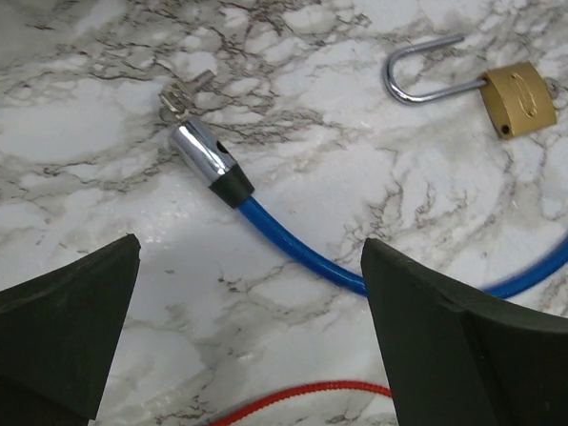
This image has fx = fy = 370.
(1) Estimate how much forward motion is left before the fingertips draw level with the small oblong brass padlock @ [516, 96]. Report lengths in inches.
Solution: 6.5 in
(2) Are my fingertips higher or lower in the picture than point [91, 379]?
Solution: higher
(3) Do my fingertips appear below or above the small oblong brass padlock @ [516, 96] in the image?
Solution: below
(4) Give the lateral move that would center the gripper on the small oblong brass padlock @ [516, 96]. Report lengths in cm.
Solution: right 20.0 cm
